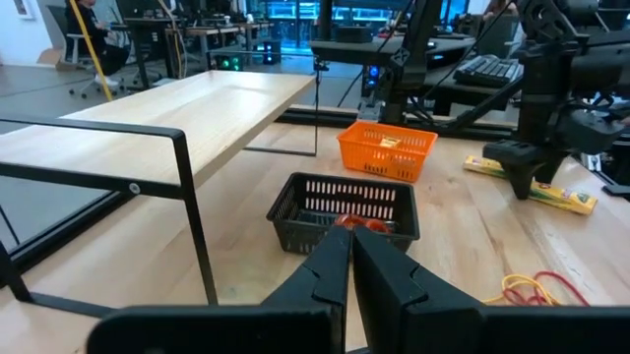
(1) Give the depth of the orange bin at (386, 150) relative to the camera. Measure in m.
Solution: I'd estimate 0.522 m.
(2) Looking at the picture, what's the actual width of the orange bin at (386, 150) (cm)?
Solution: The orange bin at (386, 150): about 14.2 cm.
